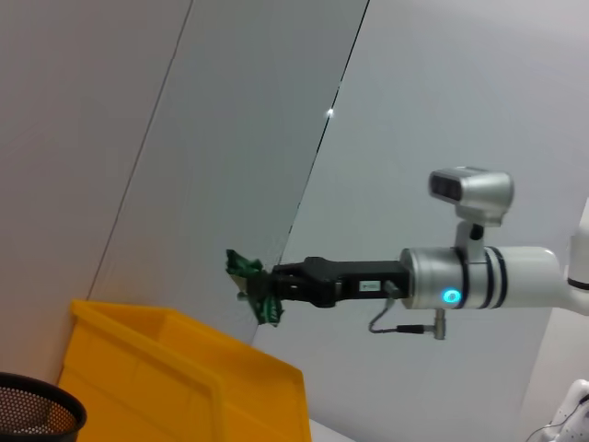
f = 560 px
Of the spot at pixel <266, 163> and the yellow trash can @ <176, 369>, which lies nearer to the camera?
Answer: Going with the yellow trash can @ <176, 369>.
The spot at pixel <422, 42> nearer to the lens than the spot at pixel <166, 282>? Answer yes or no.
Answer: No
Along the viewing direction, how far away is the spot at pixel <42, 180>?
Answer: Somewhere near 45.3 centimetres.
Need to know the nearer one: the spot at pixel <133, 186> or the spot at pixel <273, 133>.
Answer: The spot at pixel <133, 186> is nearer.
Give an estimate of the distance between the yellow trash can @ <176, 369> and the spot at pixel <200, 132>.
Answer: ~27.2 centimetres
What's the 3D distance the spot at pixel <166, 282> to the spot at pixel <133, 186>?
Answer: Best guess: 13.9 centimetres.
